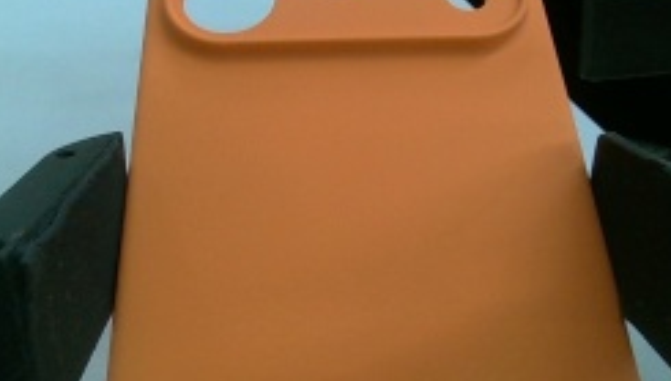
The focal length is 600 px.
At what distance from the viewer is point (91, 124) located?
0.672 feet

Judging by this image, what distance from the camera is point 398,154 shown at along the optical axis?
0.086m

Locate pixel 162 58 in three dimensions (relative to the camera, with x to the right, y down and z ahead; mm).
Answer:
(-27, -21, 91)

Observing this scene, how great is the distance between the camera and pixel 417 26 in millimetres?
93

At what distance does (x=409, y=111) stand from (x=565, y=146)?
0.023 meters

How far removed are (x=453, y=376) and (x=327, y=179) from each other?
3.0cm

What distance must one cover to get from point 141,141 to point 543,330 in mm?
61

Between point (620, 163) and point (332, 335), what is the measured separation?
46 millimetres

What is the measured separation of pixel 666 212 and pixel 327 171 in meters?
0.044

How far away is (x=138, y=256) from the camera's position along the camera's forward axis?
0.261ft

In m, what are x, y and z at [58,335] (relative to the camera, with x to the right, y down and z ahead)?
(-0.032, 0.017, 0.067)

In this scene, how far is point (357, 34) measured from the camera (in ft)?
0.298

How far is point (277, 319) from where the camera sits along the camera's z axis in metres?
0.077

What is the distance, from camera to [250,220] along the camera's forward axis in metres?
0.082

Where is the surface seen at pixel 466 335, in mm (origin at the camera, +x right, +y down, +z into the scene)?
(16, 18, 77)

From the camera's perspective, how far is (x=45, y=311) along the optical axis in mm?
63

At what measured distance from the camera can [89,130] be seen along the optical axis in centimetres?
20.2

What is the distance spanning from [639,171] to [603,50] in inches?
3.66
